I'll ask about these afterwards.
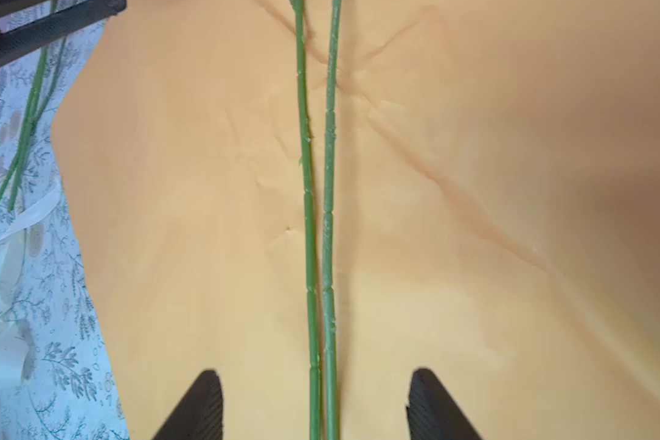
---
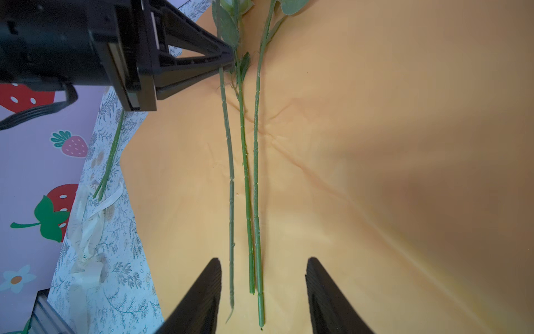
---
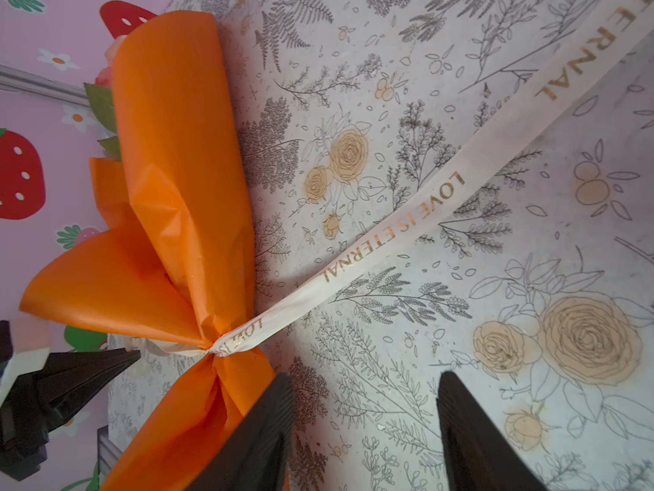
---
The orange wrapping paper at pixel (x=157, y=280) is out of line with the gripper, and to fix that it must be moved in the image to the right.
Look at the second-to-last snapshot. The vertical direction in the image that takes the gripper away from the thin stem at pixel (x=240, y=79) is down.
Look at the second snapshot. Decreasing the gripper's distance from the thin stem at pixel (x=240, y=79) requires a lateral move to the left.
